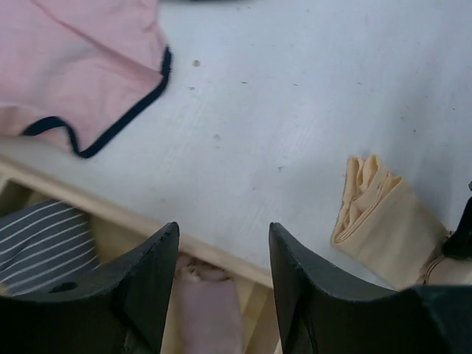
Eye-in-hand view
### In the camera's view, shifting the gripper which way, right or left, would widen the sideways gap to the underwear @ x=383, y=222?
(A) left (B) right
(A) left

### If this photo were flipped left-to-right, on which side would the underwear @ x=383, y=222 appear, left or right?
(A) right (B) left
(B) left

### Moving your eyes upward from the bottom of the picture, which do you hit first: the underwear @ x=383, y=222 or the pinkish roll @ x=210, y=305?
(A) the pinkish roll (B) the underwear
(A) the pinkish roll

